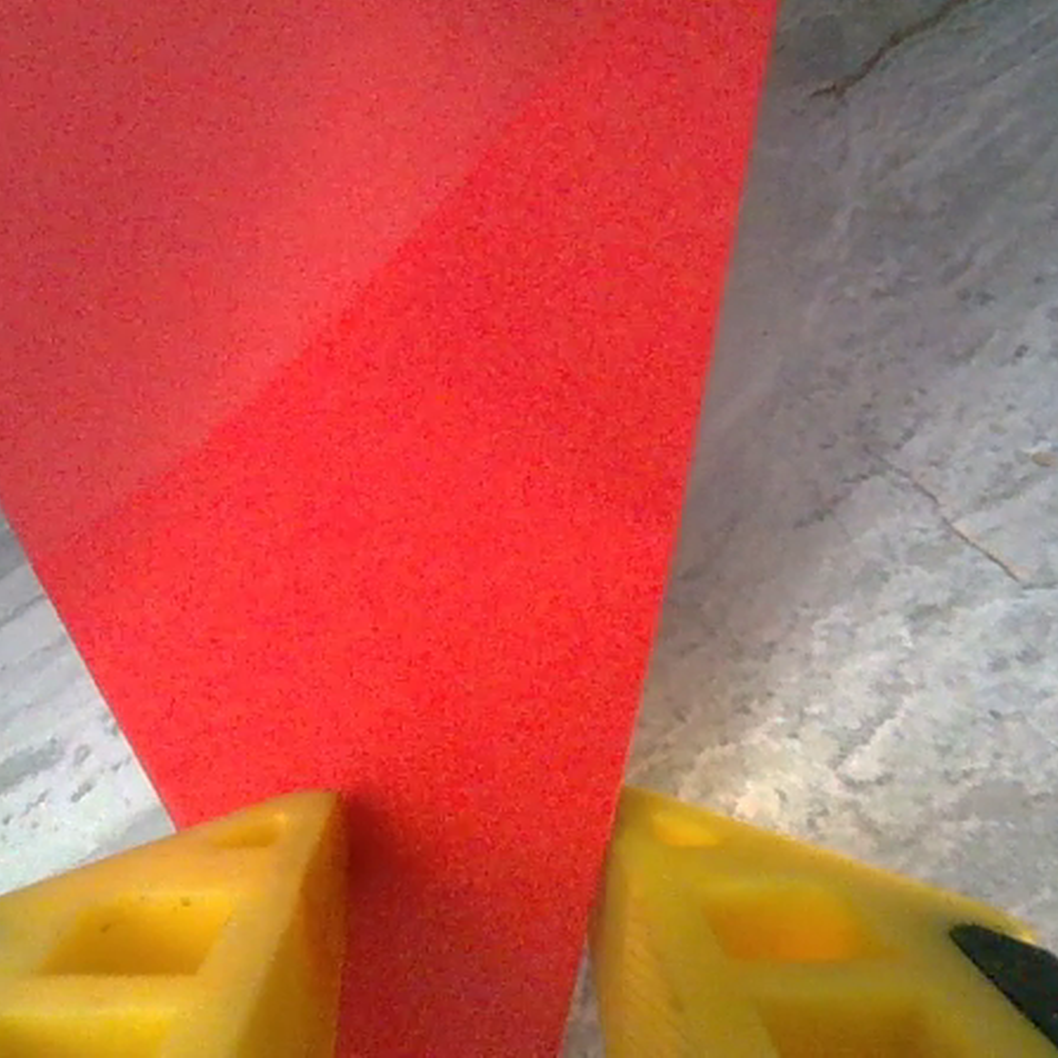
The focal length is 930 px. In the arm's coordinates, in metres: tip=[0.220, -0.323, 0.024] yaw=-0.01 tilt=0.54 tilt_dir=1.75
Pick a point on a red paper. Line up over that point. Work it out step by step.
Red paper: pixel (297, 242)
Where the gripper would land: (460, 840)
Gap right in the image ≈ -0.018 m
Gap up in the image ≈ 0.062 m
Image right, in the arm's axes = (cos(yaw), sin(yaw)) = (cos(-0.01), sin(-0.01)) = (1.000, -0.010)
Image up, in the arm's axes = (-sin(yaw), cos(yaw)) = (0.010, 1.000)
Move = gap right × image right + gap up × image up = -0.018 × (1.000, -0.010) + 0.062 × (0.010, 1.000) = (-0.017, 0.062) m
Goal = tip + move = (0.220, -0.323) + (-0.017, 0.062) = (0.203, -0.261) m
Length of the move = √((-0.017)² + 0.062²) = 0.064 m
Lined up before moving (within 0.02 m)? 0.064 ≥ 0.02, so no
